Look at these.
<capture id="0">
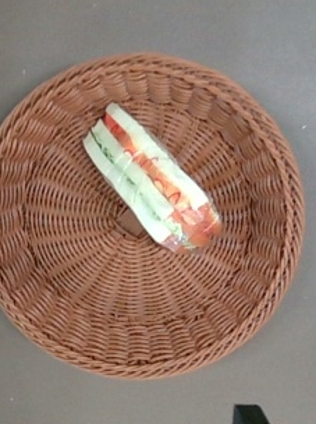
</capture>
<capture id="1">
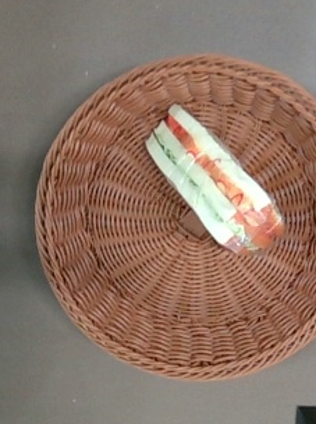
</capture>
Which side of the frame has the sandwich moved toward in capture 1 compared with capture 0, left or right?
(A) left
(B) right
B
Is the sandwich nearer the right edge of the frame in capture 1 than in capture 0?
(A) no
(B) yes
B
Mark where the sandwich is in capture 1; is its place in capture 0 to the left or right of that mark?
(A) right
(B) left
B
